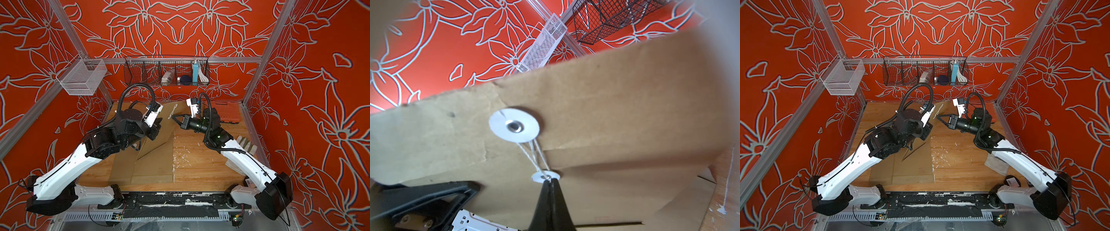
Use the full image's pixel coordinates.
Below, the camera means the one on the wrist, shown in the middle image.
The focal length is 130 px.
Input: Tell me the end-effector-frame translation to the metal eyelet near column 514, row 126.
[a] right by 0.022 m, down by 0.048 m and forward by 0.000 m [b] left by 0.022 m, down by 0.048 m and forward by 0.000 m [c] left by 0.022 m, up by 0.048 m and forward by 0.000 m [d] right by 0.022 m, up by 0.048 m and forward by 0.000 m
Output: c
Input: Measure the sideways offset of the small white paper disc near column 537, row 177 from the jaws.
Output: left by 0.013 m
Input: Along the line the hand is pointing, how far ahead of the fingertips does the small white paper disc near column 537, row 177 lie?
Output: 0.018 m
